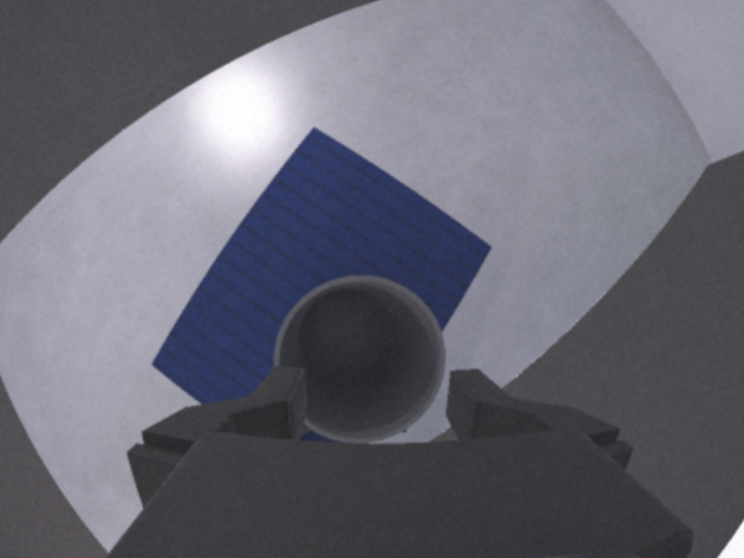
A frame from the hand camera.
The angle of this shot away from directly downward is 8°.
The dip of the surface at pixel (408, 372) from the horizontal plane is 90°.
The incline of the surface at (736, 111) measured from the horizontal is 90°.
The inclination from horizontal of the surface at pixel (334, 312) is 0°.
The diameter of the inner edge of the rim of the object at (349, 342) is 13.1 centimeters.
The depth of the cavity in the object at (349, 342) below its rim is 19.8 centimeters.
